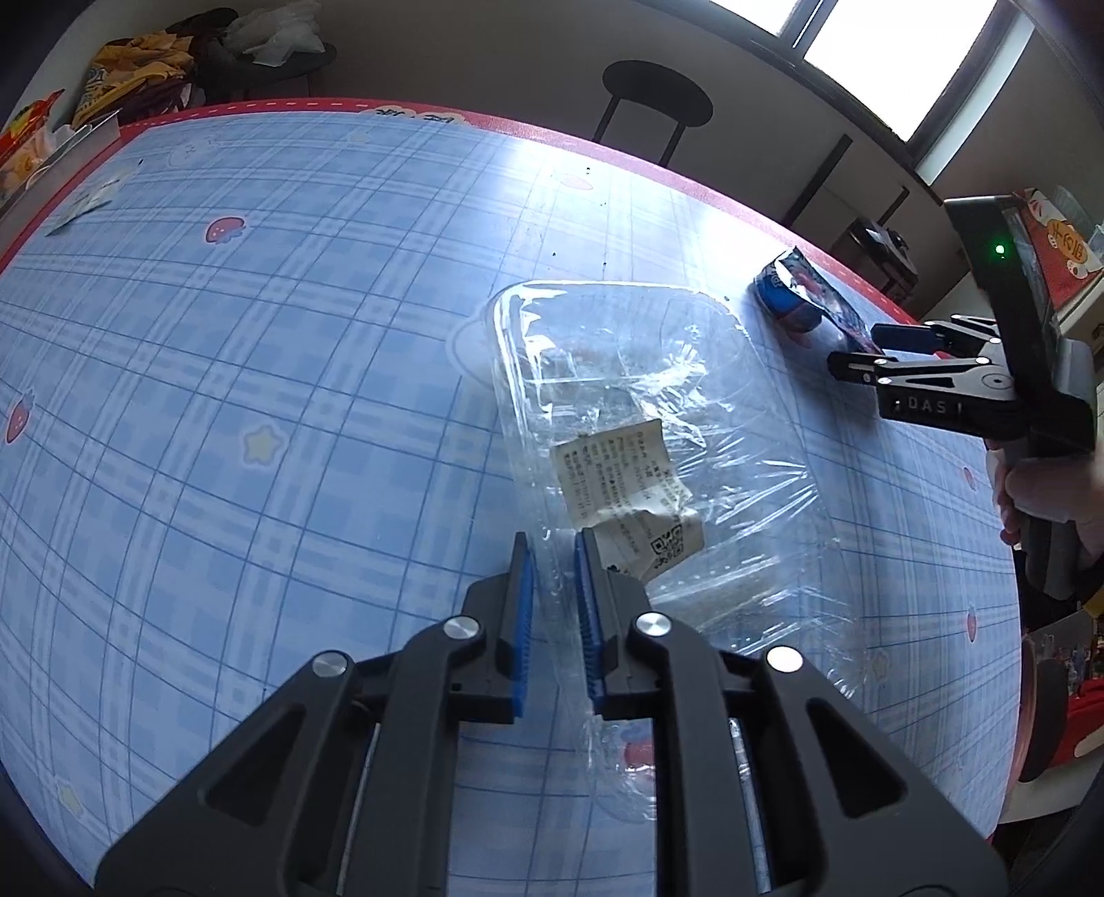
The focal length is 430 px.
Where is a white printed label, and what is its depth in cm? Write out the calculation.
Location: (622, 487)
Opposite edges: (604, 432), (657, 575)
Size in pixels = √((657 - 604)² + (575 - 432)²) = 153 px
Real size ≈ 5.2 cm
Distance = focal length · real size / size in pixels = 430 · 5.2 / 153 = 14.6 cm
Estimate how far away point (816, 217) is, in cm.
104.9
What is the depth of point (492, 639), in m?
0.08
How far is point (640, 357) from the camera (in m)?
0.18
